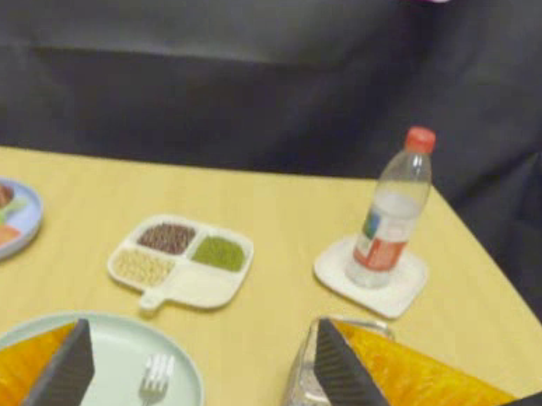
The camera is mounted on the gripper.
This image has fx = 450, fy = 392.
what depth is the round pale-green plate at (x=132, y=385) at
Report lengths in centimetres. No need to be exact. about 37 centimetres
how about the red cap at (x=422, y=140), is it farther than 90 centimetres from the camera no
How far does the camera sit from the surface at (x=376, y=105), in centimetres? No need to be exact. about 89 centimetres
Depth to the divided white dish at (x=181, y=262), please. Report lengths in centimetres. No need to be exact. about 54 centimetres
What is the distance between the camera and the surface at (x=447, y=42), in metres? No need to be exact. about 0.83 metres
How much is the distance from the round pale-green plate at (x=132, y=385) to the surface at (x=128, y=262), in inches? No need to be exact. about 8 inches
